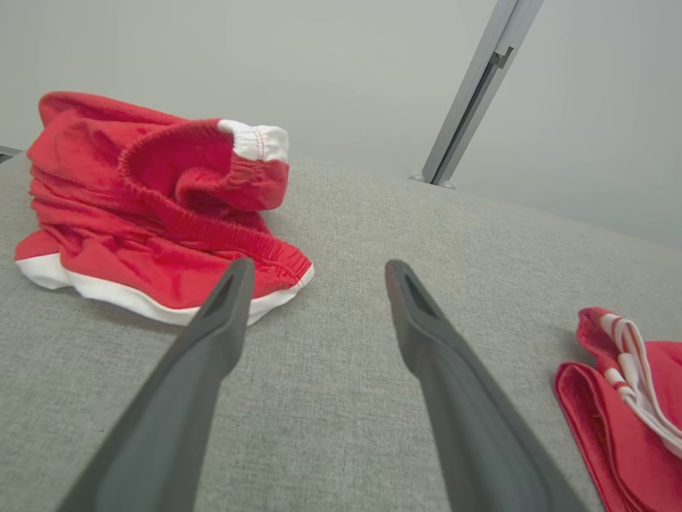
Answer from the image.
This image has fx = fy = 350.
Query: From where this photo was taken, how far away is point (177, 427), in meters?
Result: 0.062
Query: How far into the scene is point (626, 146), counting from the camera, in meters?
Result: 0.677
Query: Tell me by how much point (650, 333) is farther from the camera than point (15, 309). Report lengths in meters.
Result: 0.102
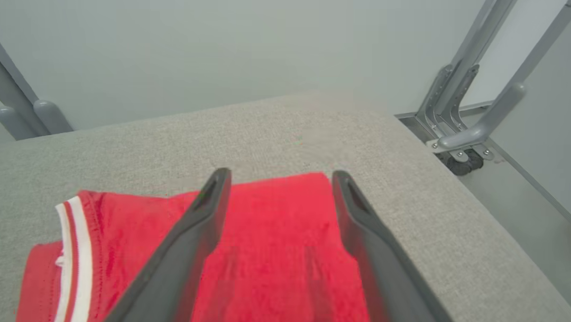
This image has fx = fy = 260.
Query: From where this photo was taken, how far away is point (248, 162), in meters?
Result: 0.251
Query: How far into the scene is point (15, 69), counting from the camera, in meters?
Result: 0.436
Query: Tell me by how much point (416, 122) is farther from the camera than point (537, 50). Report lengths in meters.
Result: 0.221
